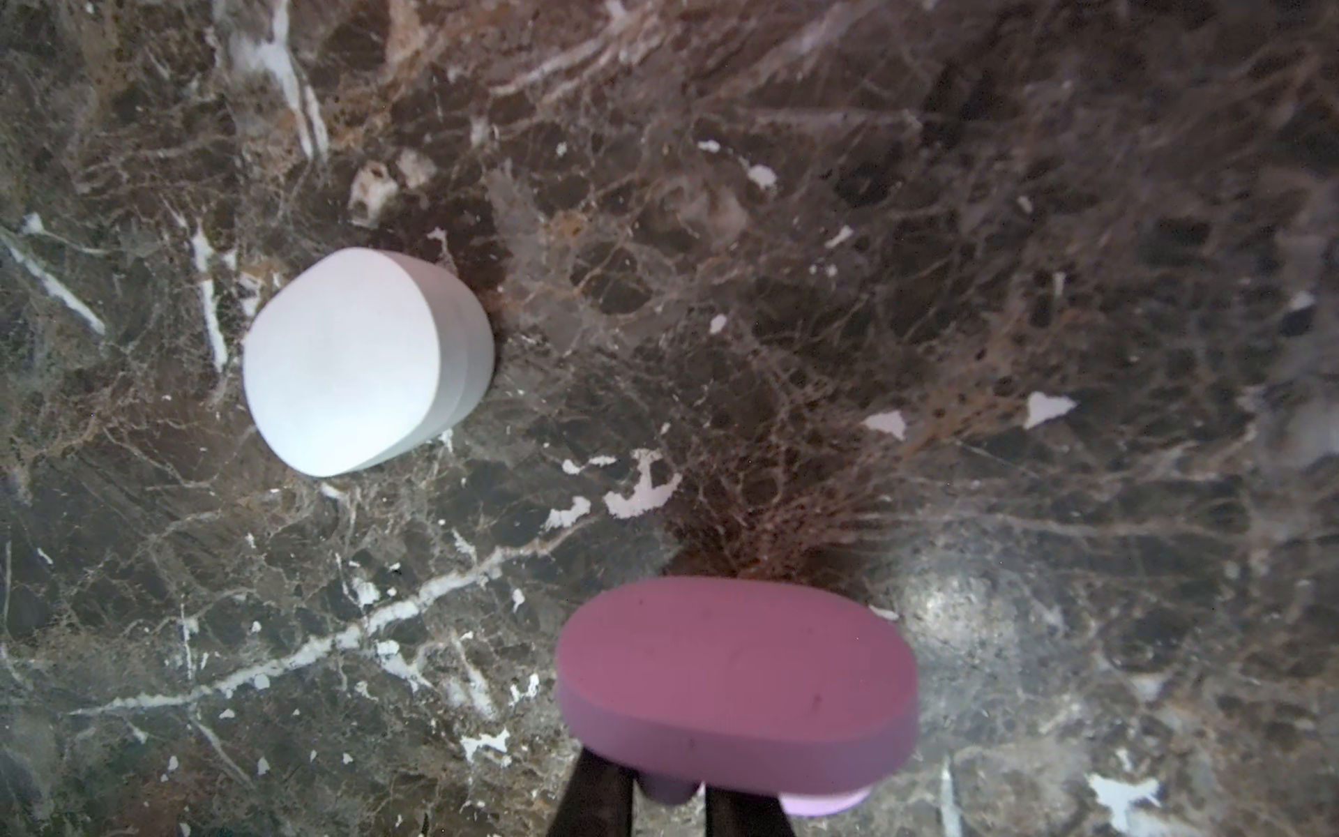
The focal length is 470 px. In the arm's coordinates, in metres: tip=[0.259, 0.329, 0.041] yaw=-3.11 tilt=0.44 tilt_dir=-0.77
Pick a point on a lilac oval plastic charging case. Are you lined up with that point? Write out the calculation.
Lilac oval plastic charging case: pixel (732, 684)
Where the gripper would land: (691, 630)
Error right in the picture ≈ 0.018 m
Error up in the picture ≈ 0.020 m, after correcting for the viewing angle (in raw pixels, the point is below the landing spot)
Picture right, in the arm's axes = (cos(yaw), sin(yaw)) = (cos(-3.11), sin(-3.11)) = (-1.000, -0.032)
Picture up, in the arm's axes = (-sin(yaw), cos(yaw)) = (0.032, -1.000)
Move = error right × picture right + error up × picture up = 0.018 × (-1.000, -0.032) + 0.020 × (0.032, -1.000) = (-0.017, -0.021) m
Target = tip + move = (0.259, 0.329) + (-0.017, -0.021) = (0.242, 0.308) m
Length of the move = √((-0.017)² + (-0.021)²) = 0.027 m
Lined up (within 0.02 m)? 0.027 ≥ 0.02, so no
